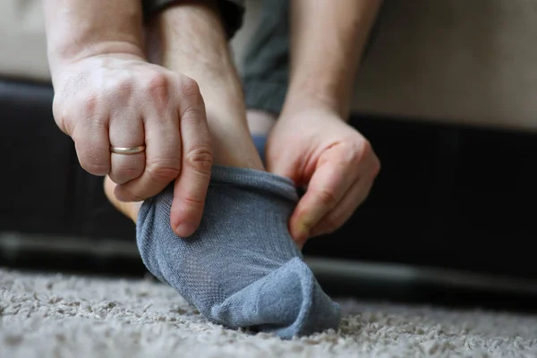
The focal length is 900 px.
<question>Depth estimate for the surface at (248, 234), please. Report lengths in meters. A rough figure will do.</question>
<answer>0.57 m</answer>
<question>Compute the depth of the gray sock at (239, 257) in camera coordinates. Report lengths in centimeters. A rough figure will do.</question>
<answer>55 cm</answer>
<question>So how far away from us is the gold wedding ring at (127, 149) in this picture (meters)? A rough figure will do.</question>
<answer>0.55 m</answer>
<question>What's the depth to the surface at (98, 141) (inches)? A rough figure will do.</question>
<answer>22 in</answer>
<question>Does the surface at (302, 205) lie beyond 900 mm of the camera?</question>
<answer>No</answer>
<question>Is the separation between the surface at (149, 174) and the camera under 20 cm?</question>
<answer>No</answer>
